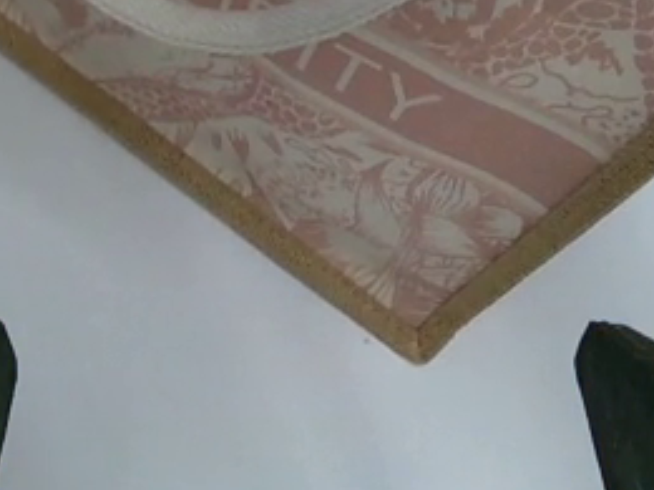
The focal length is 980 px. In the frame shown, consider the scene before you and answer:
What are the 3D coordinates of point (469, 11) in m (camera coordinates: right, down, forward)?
(0.040, -0.067, 0.279)

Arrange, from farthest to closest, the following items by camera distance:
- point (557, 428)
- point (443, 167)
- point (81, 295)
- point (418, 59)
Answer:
1. point (557, 428)
2. point (81, 295)
3. point (443, 167)
4. point (418, 59)

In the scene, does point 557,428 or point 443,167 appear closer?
point 443,167

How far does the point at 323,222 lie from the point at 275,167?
3.1 cm

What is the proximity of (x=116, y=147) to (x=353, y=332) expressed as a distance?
127 millimetres

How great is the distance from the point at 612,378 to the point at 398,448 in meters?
0.271

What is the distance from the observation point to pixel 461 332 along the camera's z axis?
0.434 m

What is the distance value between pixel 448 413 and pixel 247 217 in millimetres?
118

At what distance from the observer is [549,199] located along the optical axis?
33.8 centimetres

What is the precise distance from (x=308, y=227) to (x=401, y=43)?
12.5cm

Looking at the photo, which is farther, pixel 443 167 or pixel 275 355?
pixel 275 355

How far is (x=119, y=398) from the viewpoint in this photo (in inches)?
14.70

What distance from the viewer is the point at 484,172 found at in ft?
1.108

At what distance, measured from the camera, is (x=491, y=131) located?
1.045ft

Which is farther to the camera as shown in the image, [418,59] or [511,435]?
[511,435]

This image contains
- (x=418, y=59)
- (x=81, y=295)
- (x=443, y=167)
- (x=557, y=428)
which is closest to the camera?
(x=418, y=59)

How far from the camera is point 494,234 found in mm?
367

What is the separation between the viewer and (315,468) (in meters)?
0.388

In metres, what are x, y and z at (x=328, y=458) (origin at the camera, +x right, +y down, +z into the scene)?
(0.000, 0.085, 0.392)

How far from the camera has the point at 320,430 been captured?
0.395m

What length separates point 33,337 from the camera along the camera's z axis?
0.372 metres

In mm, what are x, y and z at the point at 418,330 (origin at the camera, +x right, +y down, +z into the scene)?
(39, 36, 421)

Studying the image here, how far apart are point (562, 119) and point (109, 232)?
0.190 m
